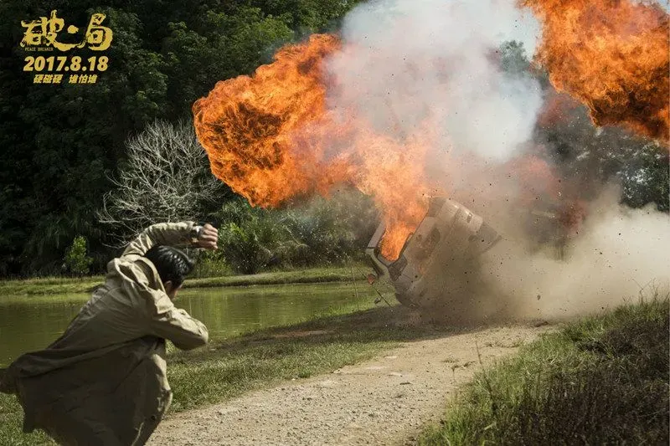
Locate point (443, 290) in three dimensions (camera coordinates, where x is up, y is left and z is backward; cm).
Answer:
(-126, -201, -1509)

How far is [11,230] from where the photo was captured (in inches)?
1683

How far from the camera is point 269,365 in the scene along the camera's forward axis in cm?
1098

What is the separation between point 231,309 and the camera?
21531mm

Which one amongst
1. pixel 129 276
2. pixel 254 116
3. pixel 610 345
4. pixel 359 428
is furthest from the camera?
pixel 254 116

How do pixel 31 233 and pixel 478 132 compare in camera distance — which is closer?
pixel 478 132

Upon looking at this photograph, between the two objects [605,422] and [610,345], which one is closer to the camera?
[605,422]

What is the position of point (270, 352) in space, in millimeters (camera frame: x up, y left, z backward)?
(-1954, 977, -12266)

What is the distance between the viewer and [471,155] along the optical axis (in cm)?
1602

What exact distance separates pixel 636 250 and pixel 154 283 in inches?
564

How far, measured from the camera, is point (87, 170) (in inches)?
1642

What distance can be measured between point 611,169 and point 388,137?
46.6 ft

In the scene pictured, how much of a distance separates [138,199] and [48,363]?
3472 centimetres

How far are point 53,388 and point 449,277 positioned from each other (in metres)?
11.1

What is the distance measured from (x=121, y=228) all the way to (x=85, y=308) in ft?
126

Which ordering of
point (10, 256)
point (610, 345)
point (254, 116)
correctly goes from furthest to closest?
point (10, 256) > point (254, 116) > point (610, 345)

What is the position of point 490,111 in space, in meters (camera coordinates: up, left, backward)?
(2.19, -3.06, -16.03)

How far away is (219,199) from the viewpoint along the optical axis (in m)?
41.3

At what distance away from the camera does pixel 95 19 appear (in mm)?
42375

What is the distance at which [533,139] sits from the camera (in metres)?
17.7

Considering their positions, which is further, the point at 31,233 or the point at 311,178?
the point at 31,233

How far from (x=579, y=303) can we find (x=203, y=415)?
9.37 meters

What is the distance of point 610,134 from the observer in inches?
1064
